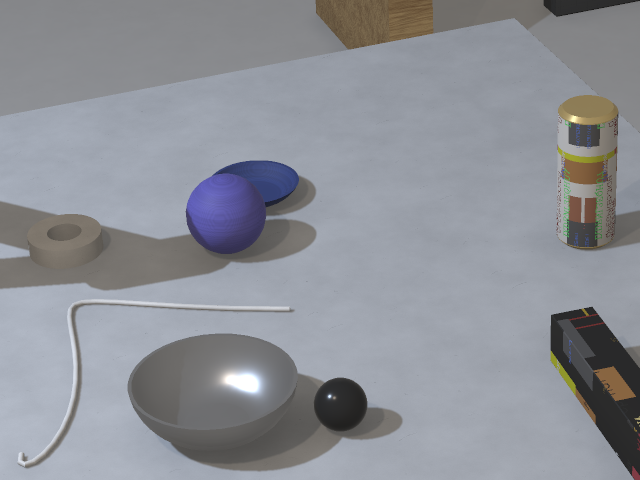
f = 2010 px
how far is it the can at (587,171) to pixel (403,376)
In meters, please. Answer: 0.27
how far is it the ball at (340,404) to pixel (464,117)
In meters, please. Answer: 0.57
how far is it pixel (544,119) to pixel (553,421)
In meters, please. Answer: 0.53
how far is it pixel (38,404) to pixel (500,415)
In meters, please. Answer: 0.38
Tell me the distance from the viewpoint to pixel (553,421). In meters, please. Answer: 1.60
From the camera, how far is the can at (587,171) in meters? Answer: 1.78
